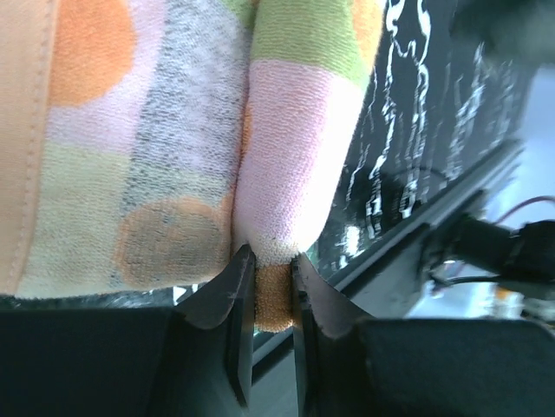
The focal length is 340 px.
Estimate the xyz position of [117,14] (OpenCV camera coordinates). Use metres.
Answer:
(-0.045, -0.055, 0.093)

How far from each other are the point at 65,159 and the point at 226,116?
5.6cm

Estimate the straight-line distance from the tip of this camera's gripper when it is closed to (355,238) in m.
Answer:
0.145

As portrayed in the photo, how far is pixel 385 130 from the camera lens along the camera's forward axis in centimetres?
25.6

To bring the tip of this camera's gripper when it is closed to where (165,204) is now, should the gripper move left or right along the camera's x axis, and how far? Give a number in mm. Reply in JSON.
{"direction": "left", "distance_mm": 38}

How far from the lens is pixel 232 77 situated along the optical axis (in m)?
0.125

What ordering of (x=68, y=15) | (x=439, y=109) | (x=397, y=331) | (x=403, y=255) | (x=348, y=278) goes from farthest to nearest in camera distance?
1. (x=403, y=255)
2. (x=439, y=109)
3. (x=348, y=278)
4. (x=68, y=15)
5. (x=397, y=331)

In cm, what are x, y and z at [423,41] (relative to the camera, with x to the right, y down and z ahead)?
(10.9, -12.9, 25.3)

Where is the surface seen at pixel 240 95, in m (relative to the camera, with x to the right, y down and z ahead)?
(-0.015, -0.044, 0.129)

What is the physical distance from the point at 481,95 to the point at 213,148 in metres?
0.375

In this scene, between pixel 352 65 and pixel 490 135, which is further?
pixel 490 135

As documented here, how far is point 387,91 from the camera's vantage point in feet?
0.788

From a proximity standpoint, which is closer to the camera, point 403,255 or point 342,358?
point 342,358

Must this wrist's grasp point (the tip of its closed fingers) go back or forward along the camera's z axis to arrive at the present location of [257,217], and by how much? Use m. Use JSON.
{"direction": "back", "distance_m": 0.023}

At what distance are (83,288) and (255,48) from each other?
0.103 m

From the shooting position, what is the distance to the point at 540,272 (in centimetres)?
35.7

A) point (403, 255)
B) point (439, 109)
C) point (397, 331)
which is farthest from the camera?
point (403, 255)

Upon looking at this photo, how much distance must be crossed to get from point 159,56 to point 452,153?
35.4 cm

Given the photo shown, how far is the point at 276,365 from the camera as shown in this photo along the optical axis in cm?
25.2

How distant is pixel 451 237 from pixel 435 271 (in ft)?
0.160

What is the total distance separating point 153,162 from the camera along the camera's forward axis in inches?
4.44

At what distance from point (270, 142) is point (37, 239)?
78 mm

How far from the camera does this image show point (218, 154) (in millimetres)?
127

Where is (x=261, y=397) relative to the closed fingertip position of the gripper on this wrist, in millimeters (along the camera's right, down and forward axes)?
(-11, 119, 102)

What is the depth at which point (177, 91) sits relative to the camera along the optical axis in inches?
4.43

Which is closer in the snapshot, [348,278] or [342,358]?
[342,358]

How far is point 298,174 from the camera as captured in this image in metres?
0.121
